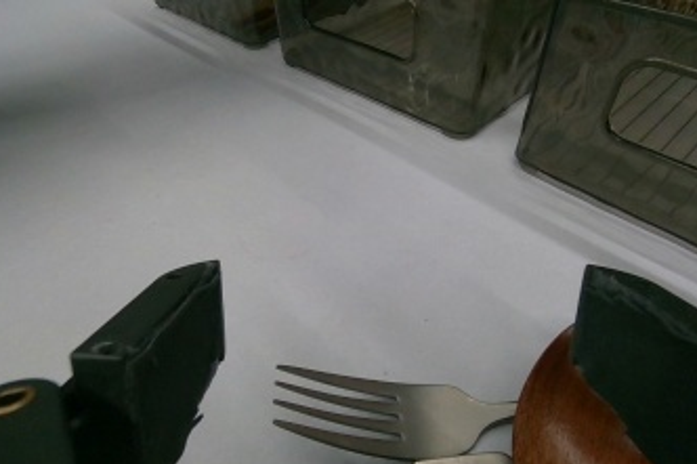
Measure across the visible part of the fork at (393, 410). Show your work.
Actual span ≈ 2.2 cm
Edges: (388, 455), (397, 383)
Apparent span = √((397 - 388)² + (455 - 383)²) = 73 px
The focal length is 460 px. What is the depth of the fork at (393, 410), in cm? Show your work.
Depth = focal length · actual span / apparent span = 460 · 2.2 / 73 = 13.9 cm
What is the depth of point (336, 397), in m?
0.143
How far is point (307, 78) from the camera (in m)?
0.288
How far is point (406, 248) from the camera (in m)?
0.186
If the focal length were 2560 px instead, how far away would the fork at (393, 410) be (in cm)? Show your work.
Depth = focal length · actual span / apparent span = 2560 · 2.2 / 73 = 77.2 cm
